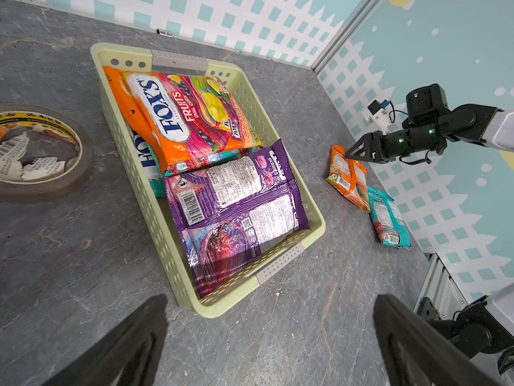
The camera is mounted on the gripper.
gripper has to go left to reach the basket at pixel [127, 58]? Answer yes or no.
yes

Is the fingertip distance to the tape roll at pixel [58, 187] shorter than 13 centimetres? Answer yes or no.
no

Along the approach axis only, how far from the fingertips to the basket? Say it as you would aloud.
twenty-three centimetres

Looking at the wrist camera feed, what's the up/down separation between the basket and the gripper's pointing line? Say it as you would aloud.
up: ten centimetres

